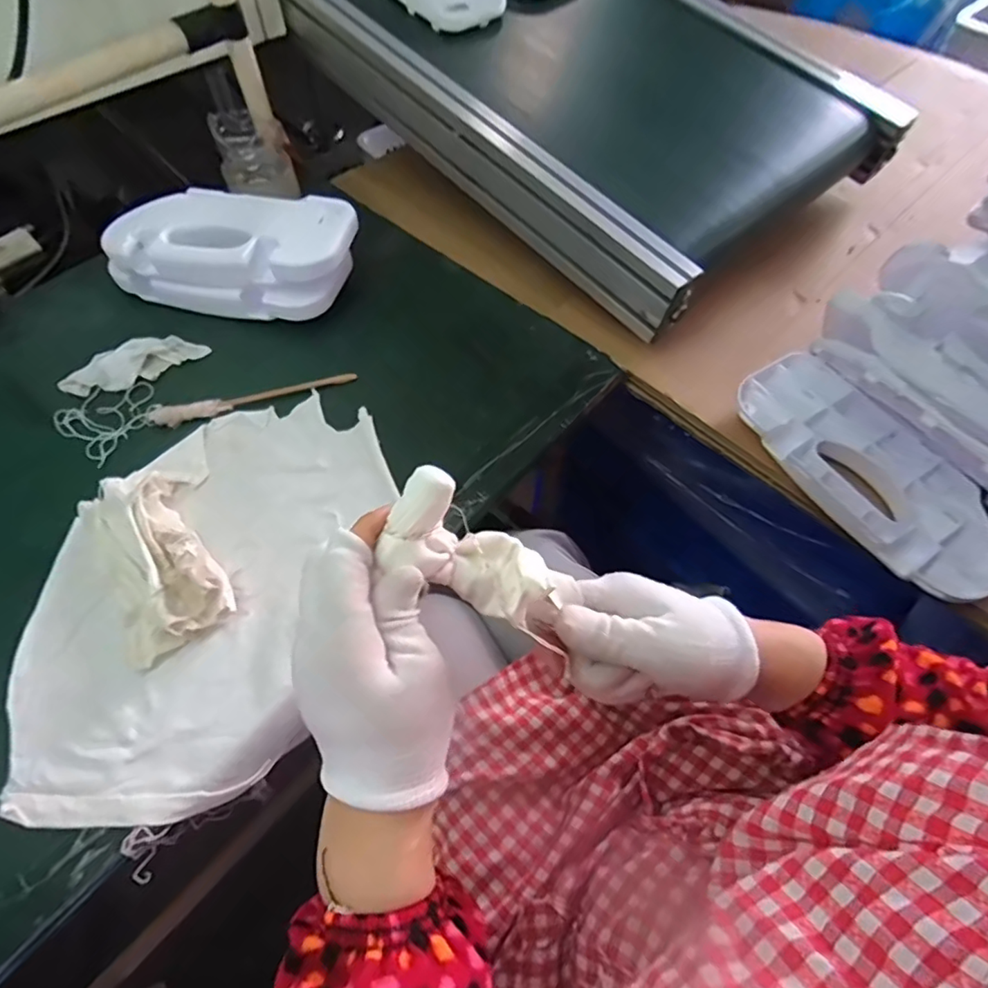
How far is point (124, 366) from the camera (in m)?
0.595
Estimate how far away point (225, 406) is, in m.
0.572
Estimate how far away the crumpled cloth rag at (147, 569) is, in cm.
47.5
